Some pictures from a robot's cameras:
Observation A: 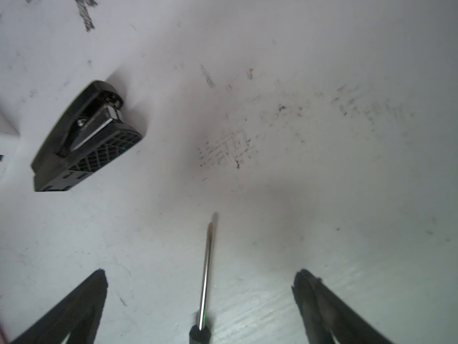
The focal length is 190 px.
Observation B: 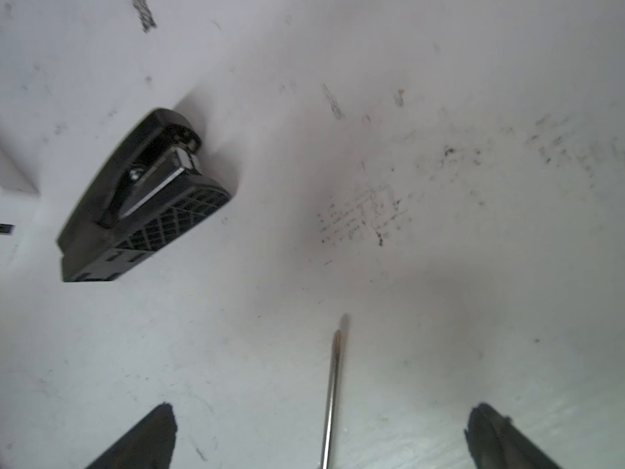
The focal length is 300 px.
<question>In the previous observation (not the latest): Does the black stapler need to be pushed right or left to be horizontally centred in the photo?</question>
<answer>Right.</answer>
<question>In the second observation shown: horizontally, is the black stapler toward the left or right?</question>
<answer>Left.</answer>
